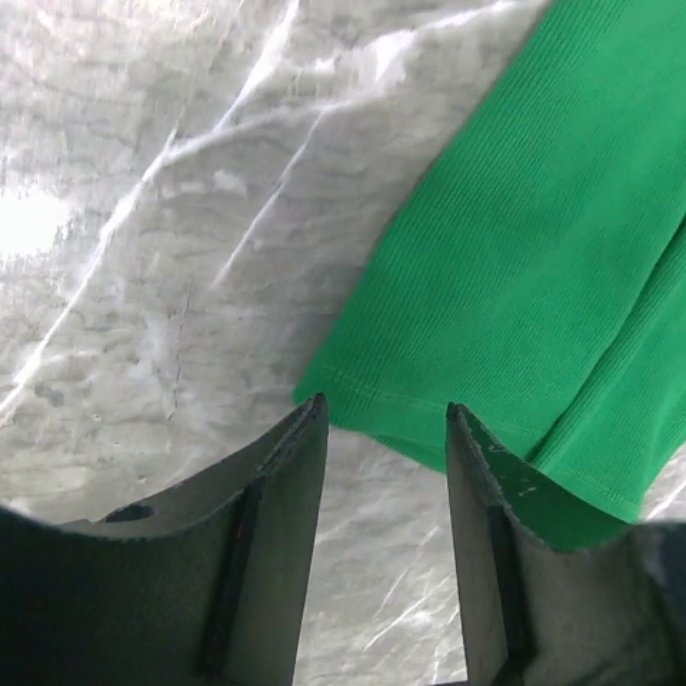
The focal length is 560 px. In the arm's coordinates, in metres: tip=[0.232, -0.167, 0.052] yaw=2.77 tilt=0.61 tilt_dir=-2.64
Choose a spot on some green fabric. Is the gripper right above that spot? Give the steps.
Green fabric: at (649, 192)
Going straight down, the gripper lands at: (344, 358)
Offset right in the picture ~ 0.109 m
Offset up in the picture ~ 0.047 m
Picture right, in the arm's axes = (cos(yaw), sin(yaw)) = (cos(2.77), sin(2.77)) = (-0.932, 0.363)
Picture up, in the arm's axes = (-sin(yaw), cos(yaw)) = (-0.363, -0.932)
Move = offset right * picture right + offset up * picture up = 0.109 * (-0.932, 0.363) + 0.047 * (-0.363, -0.932) = (-0.119, -0.004) m
New position = tip + move = (0.232, -0.167) + (-0.119, -0.004) = (0.113, -0.171) m
Distance to move = sqrt((-0.119)**2 + (-0.004)**2) = 0.119 m
Lined up (within 0.02 m)? 0.119 >= 0.02, so no
